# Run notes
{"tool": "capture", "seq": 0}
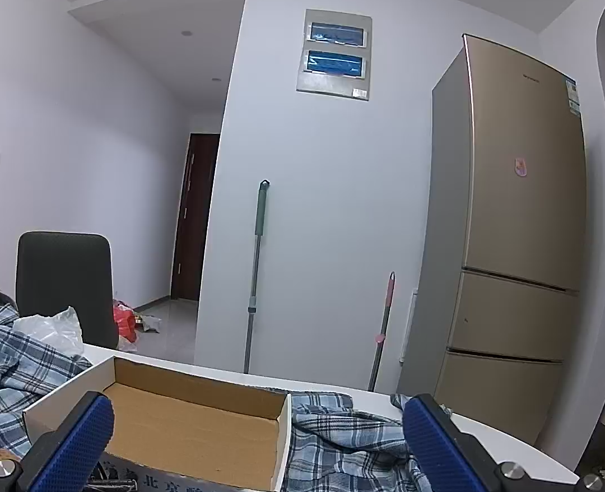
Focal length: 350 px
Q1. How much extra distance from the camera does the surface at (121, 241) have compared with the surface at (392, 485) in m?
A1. Subtracting the depth of the surface at (392, 485) from that of the surface at (121, 241) gives 2.63 meters.

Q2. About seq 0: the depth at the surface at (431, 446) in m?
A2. The camera is separated from the surface at (431, 446) by 0.08 meters.

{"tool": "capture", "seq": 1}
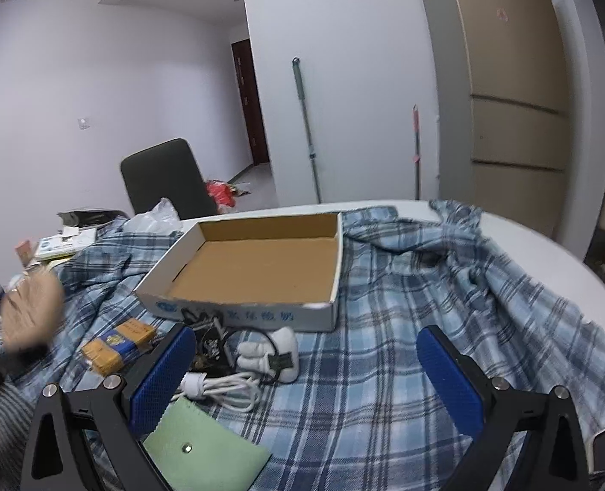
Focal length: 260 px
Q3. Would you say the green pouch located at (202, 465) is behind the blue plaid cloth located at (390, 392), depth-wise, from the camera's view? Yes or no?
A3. no

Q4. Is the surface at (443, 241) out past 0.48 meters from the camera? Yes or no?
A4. no

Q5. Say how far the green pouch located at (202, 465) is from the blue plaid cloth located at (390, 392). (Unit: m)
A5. In the real scene, the green pouch located at (202, 465) and the blue plaid cloth located at (390, 392) are separated by 0.16 meters, point to point.

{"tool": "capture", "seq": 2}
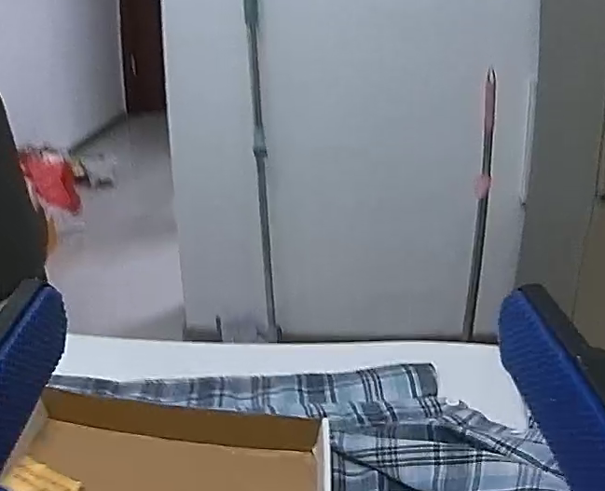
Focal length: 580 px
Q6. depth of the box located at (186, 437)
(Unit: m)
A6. The camera is separated from the box located at (186, 437) by 0.44 meters.

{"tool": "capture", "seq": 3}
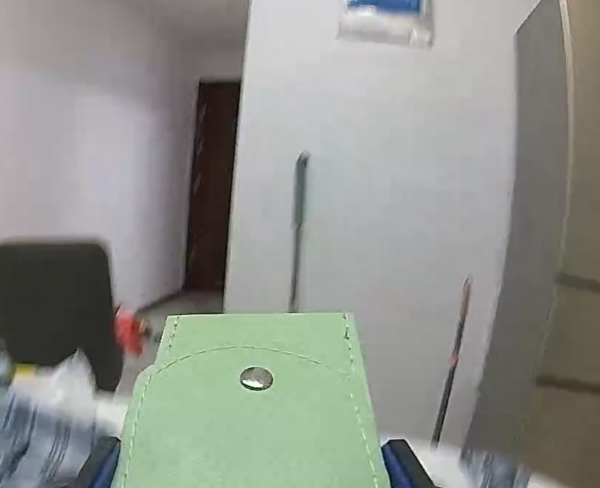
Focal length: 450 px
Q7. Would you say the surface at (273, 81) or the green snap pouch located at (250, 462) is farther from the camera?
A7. Given the surface at (273, 81) and the green snap pouch located at (250, 462), the farther one from the lens is the surface at (273, 81).

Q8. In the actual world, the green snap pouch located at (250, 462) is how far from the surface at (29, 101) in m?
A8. The green snap pouch located at (250, 462) and the surface at (29, 101) sit about 2.53 meters from each other.

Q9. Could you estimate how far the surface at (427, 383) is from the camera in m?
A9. The camera sees the surface at (427, 383) at a depth of 1.49 meters.

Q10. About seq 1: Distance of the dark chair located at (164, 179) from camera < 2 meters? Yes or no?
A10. yes

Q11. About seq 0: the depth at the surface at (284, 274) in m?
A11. The surface at (284, 274) is at a depth of 1.48 meters.

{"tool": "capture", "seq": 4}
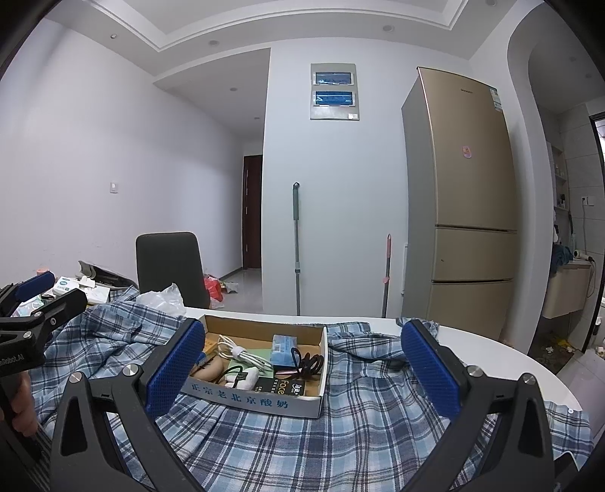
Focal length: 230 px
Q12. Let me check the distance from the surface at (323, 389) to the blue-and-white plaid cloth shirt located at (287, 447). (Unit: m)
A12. Between the surface at (323, 389) and the blue-and-white plaid cloth shirt located at (287, 447), the distance is 0.08 meters.

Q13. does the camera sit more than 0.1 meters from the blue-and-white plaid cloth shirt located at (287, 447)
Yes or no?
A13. yes

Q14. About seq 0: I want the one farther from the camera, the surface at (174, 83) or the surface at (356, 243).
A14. Of the surface at (174, 83) and the surface at (356, 243), the one sitting further away is the surface at (174, 83).

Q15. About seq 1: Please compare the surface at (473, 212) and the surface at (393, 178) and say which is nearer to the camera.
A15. Of the surface at (473, 212) and the surface at (393, 178), the one in front from the camera's view is the surface at (473, 212).

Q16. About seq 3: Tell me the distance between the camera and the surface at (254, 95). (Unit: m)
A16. The camera depth at the surface at (254, 95) is 1.53 meters.

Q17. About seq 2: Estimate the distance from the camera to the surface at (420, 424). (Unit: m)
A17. Looking through the camera, the surface at (420, 424) is about 0.44 meters away.

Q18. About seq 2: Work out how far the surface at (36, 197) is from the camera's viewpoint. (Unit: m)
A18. Along the camera's viewing axis, the surface at (36, 197) is 2.36 meters out.

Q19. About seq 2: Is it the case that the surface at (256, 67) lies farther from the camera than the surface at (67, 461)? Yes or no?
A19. yes

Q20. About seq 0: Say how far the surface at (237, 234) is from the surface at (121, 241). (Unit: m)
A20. A string stretched from the surface at (237, 234) to the surface at (121, 241) would measure 1.99 meters.

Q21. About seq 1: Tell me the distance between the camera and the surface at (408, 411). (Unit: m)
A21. Along the camera's viewing axis, the surface at (408, 411) is 0.16 meters out.

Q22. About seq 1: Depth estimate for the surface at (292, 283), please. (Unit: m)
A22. From where the picture was taken, the surface at (292, 283) is about 0.32 meters away.

